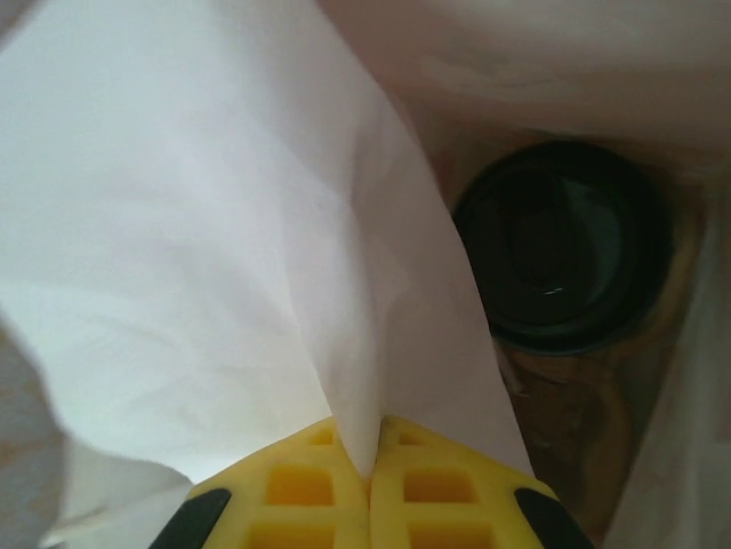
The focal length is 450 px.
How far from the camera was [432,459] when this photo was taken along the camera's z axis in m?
0.071

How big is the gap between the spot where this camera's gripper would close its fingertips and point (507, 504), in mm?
39

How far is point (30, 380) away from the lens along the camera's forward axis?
0.533 m

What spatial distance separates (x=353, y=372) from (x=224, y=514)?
0.096 ft

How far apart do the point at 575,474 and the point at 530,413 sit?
0.044 m

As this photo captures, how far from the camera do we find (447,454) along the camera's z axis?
7.2 centimetres

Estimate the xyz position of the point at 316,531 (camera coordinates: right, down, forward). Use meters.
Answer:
(-0.007, 0.033, 0.057)

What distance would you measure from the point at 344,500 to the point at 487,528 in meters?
0.019

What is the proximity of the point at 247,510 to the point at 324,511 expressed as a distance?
0.033 ft

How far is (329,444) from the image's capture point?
77 millimetres

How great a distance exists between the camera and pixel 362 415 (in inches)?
3.02

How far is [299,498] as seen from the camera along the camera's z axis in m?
0.071

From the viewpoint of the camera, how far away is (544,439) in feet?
0.952

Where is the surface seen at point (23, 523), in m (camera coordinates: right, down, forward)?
(-0.415, 0.302, 0.531)

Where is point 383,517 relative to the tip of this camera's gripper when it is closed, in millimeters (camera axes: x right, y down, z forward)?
(1, -4, -37)

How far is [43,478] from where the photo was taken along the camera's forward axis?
0.547m

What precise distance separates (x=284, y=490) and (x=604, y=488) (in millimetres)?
274

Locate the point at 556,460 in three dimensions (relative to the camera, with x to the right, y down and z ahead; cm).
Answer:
(12.1, 12.2, 28.7)

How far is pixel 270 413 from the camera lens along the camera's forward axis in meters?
0.132

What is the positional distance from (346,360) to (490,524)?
3.4 cm
